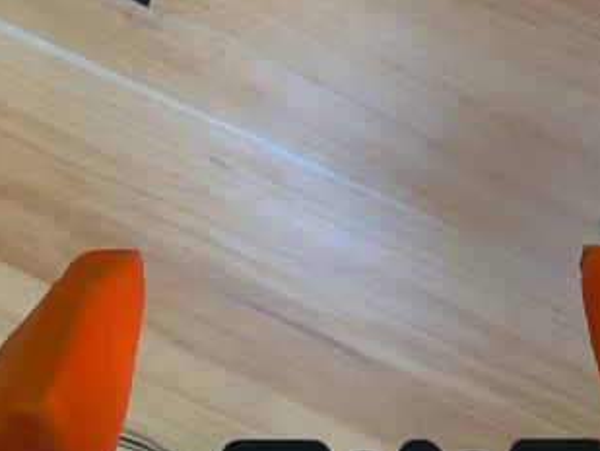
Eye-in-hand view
Depth of point (35,249) from the viewer, in cm?

31.4 centimeters.

Depth of point (111,45) from the viewer, in cm?

29.2 centimeters.

Depth of point (364,284) from the viewer, in cm?

29.3 centimeters.

Depth of point (298,224) from the viewer, in cm?

29.3 centimeters.

Depth of point (272,119) from the viewer, in cm?

28.7 centimeters.

Depth of point (505,224) from the viewer, in cm?

27.8 centimeters.

Depth to point (222,59), please. Give it in cm.

28.6 centimeters.

